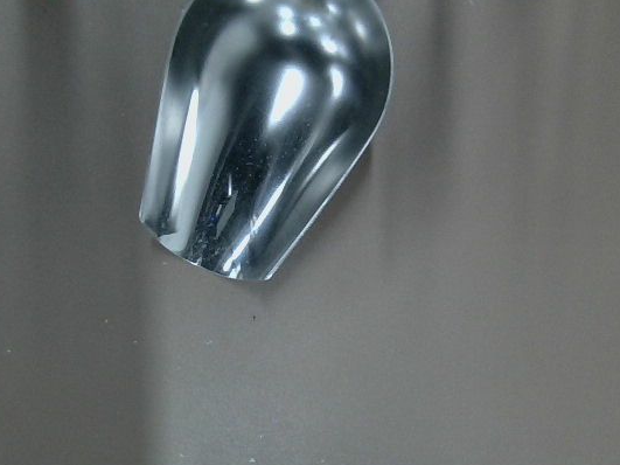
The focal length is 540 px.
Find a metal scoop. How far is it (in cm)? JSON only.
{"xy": [278, 87], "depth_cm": 24.6}
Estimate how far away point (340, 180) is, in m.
0.256
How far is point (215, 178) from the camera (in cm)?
25.6
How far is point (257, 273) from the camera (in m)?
0.270
